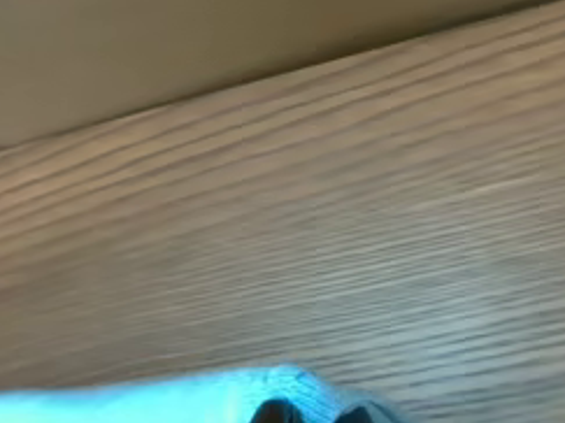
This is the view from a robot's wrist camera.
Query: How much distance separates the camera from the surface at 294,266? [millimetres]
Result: 344 millimetres
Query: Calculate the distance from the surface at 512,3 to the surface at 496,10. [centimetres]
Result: 0.8 centimetres
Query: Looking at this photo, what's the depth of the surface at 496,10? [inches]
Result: 14.2 inches
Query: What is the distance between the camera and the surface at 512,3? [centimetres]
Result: 36.0 centimetres
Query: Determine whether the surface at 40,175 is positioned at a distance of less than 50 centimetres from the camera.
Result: Yes
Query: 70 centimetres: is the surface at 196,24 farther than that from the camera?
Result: No
